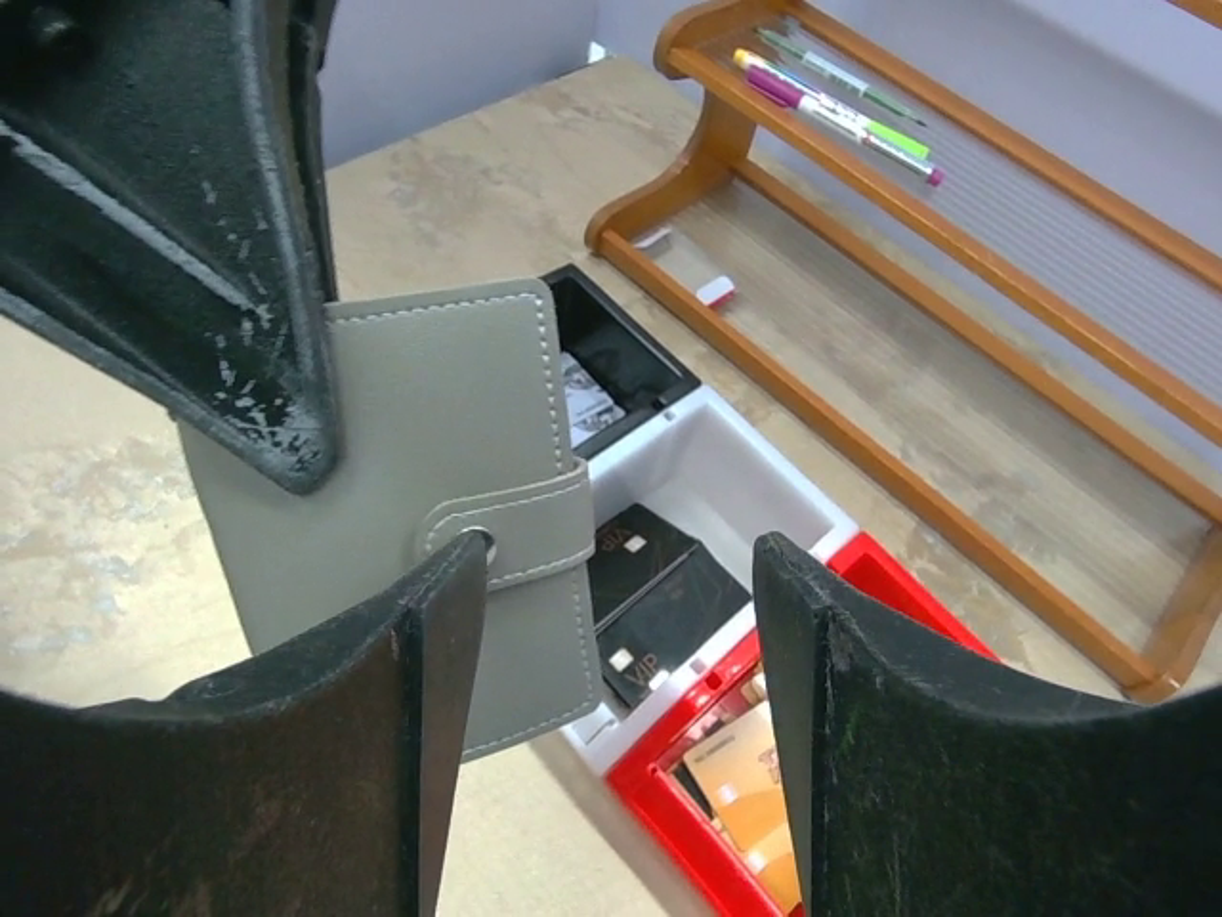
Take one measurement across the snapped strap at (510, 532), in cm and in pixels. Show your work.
Real span ≈ 2.1 cm
Edge pixels: (498, 492), (526, 583)
Span in pixels = sqrt((526 - 498)^2 + (583 - 492)^2) = 95 px
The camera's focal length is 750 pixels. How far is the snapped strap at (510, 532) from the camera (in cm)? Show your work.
Distance = focal length * real span / span in pixels = 750 * 2.1 / 95 = 16.6 cm
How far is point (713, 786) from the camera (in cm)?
38.2
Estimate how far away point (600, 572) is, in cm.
43.3
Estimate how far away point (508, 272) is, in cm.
57.5
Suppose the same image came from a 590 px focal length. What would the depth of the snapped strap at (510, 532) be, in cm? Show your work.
Distance = focal length * real span / span in pixels = 590 * 2.1 / 95 = 13.0 cm
